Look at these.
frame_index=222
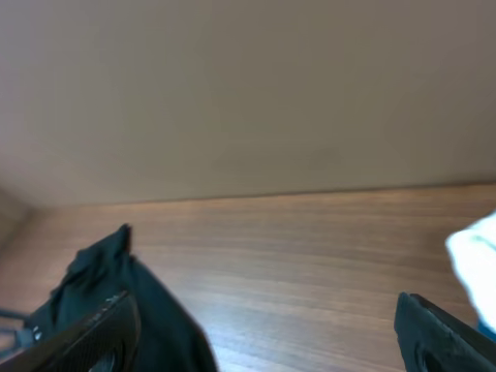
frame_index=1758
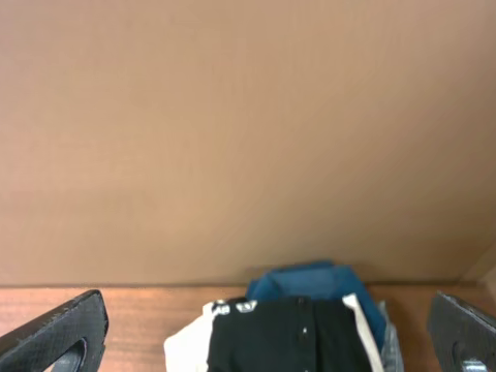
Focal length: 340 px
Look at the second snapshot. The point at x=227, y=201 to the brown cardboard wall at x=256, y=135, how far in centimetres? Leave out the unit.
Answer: 11.0
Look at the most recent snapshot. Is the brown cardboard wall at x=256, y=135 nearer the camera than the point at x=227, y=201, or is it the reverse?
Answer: brown cardboard wall at x=256, y=135
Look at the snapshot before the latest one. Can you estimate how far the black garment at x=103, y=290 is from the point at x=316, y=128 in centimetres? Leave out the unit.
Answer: 46.3
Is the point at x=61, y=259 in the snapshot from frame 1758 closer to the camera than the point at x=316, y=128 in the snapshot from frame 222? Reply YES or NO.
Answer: NO
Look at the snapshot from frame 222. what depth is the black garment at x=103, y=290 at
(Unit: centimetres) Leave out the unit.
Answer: 59.5
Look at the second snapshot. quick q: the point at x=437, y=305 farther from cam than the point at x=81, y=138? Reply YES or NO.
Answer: NO
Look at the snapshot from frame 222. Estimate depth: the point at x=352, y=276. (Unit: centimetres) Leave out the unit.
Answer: 37.3
